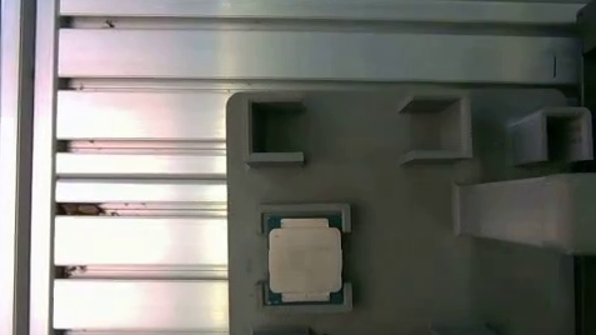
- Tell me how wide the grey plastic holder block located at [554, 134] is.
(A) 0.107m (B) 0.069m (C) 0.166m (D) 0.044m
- D
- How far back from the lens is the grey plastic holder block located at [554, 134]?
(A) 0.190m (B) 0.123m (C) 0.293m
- C
